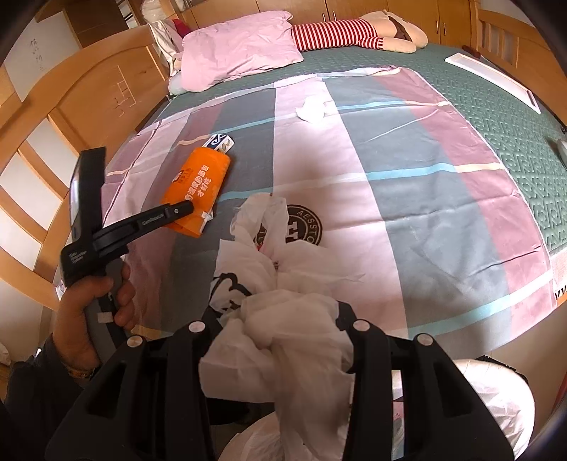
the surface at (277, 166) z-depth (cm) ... 33.0
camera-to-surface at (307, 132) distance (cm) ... 36.2
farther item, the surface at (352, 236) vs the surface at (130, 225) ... surface at (352, 236)
